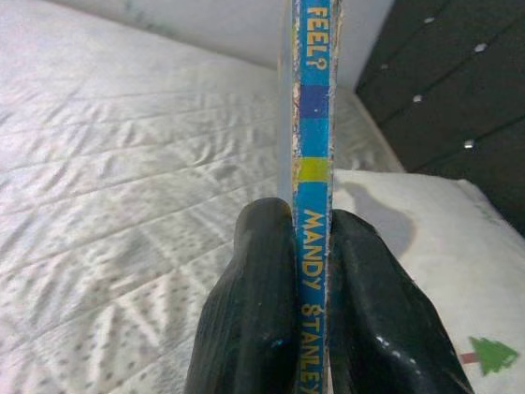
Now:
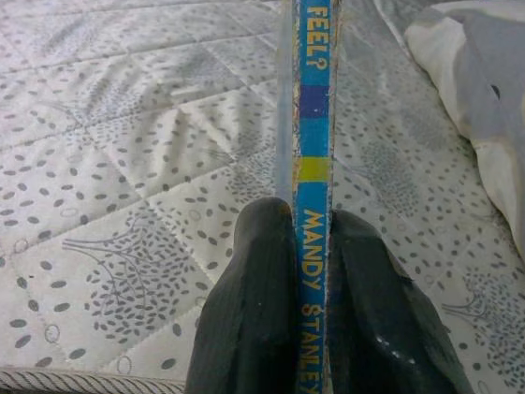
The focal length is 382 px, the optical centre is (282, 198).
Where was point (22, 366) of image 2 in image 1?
out of view
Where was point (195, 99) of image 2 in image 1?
[130, 291]
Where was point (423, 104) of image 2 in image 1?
hidden
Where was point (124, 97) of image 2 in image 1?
[68, 300]
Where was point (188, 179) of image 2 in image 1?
[120, 383]
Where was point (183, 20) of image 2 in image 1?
[124, 201]
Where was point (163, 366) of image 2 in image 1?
out of view
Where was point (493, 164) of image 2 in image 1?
hidden
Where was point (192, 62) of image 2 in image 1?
[129, 249]
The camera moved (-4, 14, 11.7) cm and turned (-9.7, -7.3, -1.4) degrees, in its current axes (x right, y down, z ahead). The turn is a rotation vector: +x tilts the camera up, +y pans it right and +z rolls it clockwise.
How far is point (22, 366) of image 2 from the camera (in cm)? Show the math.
In image 1: out of view, so can't triangulate
Depth by eye ≈ 21.7 cm
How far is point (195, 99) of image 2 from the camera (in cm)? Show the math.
In image 1: (130, 291)
Lens distortion: small
Without the rotation = (130, 291) rotated by (9.7, 7.3, 1.4) degrees = (186, 219)
Parallax in y = 219 - 99 = 120 px
Pixels from centre = 219 - 198 = 21 px
Depth = (focal length · move down - pixels from centre · move ahead) / parallax = (382 · 14 - 21 · 11.7) / 120 = (5348 - 245.7) / 120 = 5102.3 / 120 = 42.5 cm
